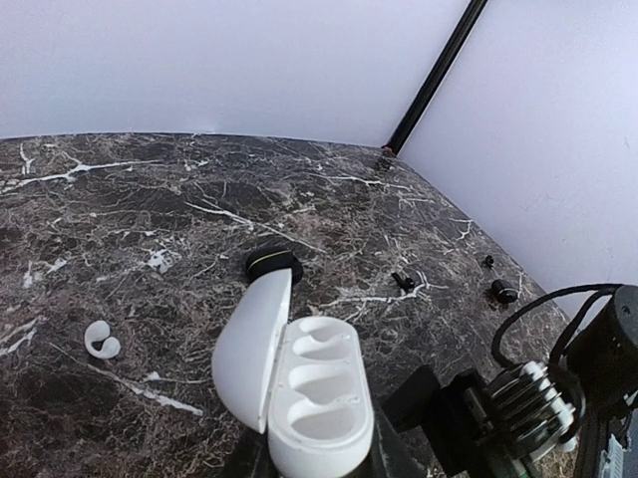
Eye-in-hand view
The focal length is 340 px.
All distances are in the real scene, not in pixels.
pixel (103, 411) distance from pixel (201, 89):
46.0 cm
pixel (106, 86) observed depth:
37.1 cm
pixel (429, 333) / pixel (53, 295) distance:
37.1 cm
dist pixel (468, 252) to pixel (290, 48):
48.5 cm
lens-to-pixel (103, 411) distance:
16.7 cm
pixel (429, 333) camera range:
36.5 cm
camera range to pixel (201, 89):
47.5 cm
